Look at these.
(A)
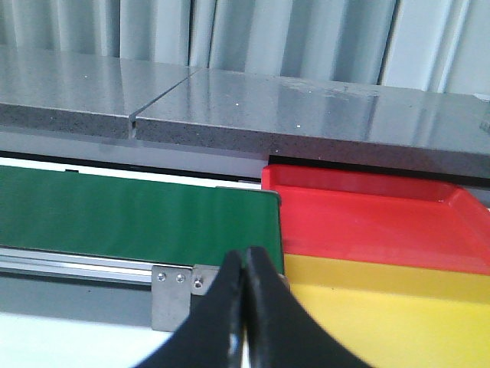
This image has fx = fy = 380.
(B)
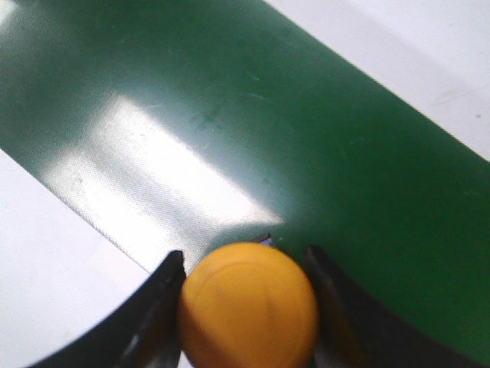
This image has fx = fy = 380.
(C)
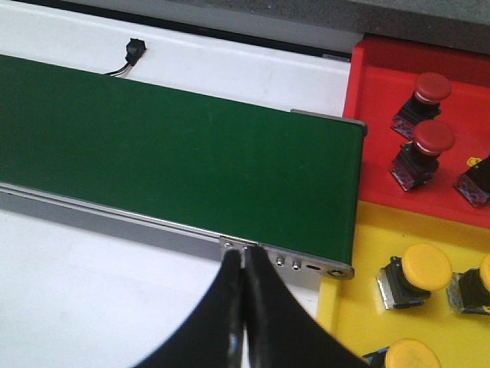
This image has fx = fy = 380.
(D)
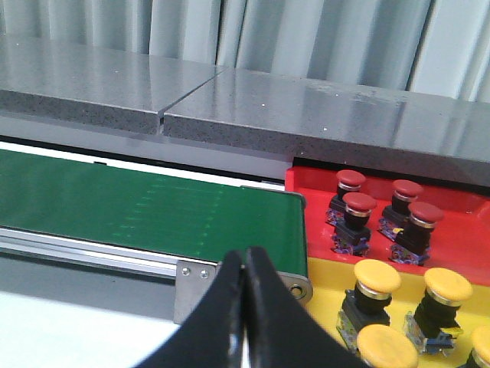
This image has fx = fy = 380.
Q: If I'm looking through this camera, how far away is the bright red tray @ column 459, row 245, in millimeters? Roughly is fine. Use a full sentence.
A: The camera is separated from the bright red tray @ column 459, row 245 by 512 millimeters.
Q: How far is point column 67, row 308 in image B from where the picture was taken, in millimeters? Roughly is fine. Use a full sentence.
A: The range from the camera to point column 67, row 308 in image B is 254 millimeters.
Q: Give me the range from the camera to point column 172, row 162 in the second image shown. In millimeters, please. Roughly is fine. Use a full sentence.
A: Seen from the camera, point column 172, row 162 in the second image shown lies at a depth of 194 millimeters.
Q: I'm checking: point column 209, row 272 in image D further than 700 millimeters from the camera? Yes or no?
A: No.
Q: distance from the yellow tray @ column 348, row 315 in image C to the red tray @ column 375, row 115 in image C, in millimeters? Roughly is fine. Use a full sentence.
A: As the crow flies, the yellow tray @ column 348, row 315 in image C to the red tray @ column 375, row 115 in image C is 249 millimeters.
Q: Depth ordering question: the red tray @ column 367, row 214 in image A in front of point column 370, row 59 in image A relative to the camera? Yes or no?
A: Yes.
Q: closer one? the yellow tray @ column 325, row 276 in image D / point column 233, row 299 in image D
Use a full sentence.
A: Of the yellow tray @ column 325, row 276 in image D and point column 233, row 299 in image D, nearest the camera position is point column 233, row 299 in image D.
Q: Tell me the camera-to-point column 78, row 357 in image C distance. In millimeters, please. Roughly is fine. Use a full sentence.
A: Measured from the camera, point column 78, row 357 in image C is 331 millimeters away.
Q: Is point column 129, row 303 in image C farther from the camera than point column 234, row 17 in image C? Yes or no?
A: No.
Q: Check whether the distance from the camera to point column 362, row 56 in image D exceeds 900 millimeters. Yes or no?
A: Yes.
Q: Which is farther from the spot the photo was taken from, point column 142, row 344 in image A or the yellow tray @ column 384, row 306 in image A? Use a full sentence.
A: Of point column 142, row 344 in image A and the yellow tray @ column 384, row 306 in image A, the more remote from the camera is the yellow tray @ column 384, row 306 in image A.
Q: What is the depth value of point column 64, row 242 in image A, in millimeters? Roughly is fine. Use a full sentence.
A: The range from the camera to point column 64, row 242 in image A is 324 millimeters.
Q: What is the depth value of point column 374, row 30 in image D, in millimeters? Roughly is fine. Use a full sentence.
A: In camera coordinates, point column 374, row 30 in image D has a depth of 1150 millimeters.
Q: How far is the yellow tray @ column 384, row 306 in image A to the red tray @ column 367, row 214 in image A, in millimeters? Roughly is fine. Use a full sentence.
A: Measured point to point, the yellow tray @ column 384, row 306 in image A and the red tray @ column 367, row 214 in image A are 196 millimeters apart.
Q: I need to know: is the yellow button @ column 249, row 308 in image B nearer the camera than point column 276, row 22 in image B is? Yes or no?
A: Yes.
